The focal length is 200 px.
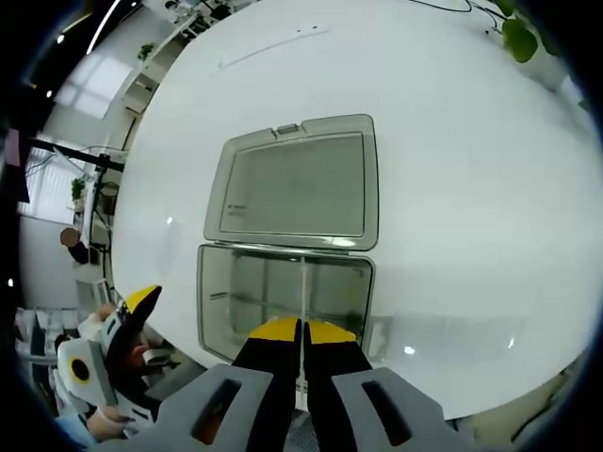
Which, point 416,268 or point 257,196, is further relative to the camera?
point 257,196

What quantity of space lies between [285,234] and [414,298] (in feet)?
0.40

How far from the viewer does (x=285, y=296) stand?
0.617 feet

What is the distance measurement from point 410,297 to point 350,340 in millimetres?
92

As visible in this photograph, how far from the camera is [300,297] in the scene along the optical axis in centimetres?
18.2

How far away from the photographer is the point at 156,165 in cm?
34.1

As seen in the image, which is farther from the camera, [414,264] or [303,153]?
[303,153]

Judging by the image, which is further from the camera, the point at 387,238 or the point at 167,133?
the point at 167,133

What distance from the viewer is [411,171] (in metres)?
0.16

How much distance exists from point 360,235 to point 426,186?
0.268ft

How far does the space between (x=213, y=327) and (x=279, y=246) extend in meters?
0.12

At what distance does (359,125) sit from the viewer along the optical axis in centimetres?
15.0

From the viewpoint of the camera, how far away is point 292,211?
16.7cm

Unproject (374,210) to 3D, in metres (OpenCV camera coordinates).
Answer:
(0.051, -0.014, 0.134)

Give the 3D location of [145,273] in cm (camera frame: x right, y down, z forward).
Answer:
(-32.5, 8.8, 31.3)

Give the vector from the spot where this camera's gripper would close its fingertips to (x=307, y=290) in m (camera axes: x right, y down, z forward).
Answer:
(0.001, -0.006, 0.054)

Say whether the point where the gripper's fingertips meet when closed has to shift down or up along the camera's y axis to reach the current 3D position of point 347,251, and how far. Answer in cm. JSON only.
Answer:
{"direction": "up", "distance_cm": 4.8}

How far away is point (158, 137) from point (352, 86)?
465mm

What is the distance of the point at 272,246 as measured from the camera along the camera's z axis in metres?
0.16

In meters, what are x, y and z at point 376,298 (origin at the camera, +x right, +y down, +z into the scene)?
(0.063, 0.059, 0.156)

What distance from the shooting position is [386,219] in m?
0.16

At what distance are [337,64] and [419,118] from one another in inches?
5.44

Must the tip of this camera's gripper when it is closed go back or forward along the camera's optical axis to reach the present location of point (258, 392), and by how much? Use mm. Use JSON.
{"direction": "back", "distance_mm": 79}

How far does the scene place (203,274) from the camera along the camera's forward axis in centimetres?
18.0

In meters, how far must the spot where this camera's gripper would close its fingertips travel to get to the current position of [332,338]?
0.04
